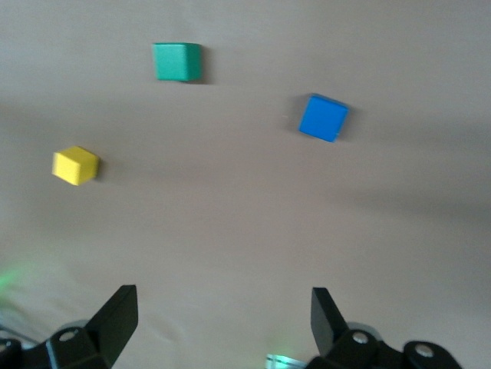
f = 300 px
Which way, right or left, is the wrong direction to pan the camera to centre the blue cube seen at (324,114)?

left

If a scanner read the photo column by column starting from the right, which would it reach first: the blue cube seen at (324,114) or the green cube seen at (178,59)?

the blue cube

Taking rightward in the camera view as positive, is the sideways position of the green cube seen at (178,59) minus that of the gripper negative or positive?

negative

